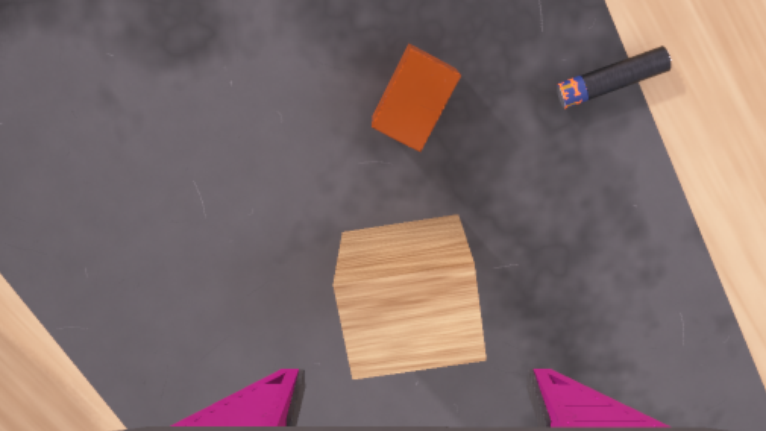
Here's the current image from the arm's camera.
Question: What left/right and up/down correction puts the battery seen at (615, 76) dead ahead of the jaws in millimeters?
Answer: 82 mm to the right, then 46 mm up

Question: The gripper must shift which way to line up with the spot at pixel (639, 252), left or right?
Answer: right

Question: Robot self-check: advance 100 mm in gripper direction; still short of the battery seen at (615, 76)? True or false?
Answer: true

Question: Say how far the tool tip is from the block seen at (408, 298). [millimeters]
Answer: 107 mm

Question: Please state the horizontal and vertical adjustment that aligns the gripper's axis with the spot at pixel (97, 79). [millimeters]
Answer: 128 mm to the left, then 44 mm up

